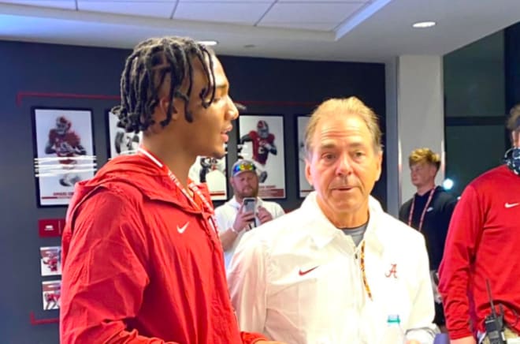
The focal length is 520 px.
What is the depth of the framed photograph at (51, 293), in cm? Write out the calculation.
Edge pixels: (51, 280), (50, 310)
Physical span: about 21.8 cm
Apparent span = sqrt((51 - 50)^2 + (310 - 280)^2) = 30 px
Depth = focal length * physical span / apparent span = 520 * 21.8 / 30 = 377.9 cm
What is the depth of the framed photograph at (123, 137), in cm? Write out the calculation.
Edge pixels: (110, 111), (110, 158)
Physical span: about 36.8 cm
Apparent span = 158 - 111 = 47 px
Depth = focal length * physical span / apparent span = 520 * 36.8 / 47 = 407.1 cm
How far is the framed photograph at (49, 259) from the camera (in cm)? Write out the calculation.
Edge pixels: (50, 246), (50, 276)
Physical span: about 21.7 cm
Apparent span = 276 - 246 = 30 px
Depth = focal length * physical span / apparent span = 520 * 21.7 / 30 = 376.1 cm
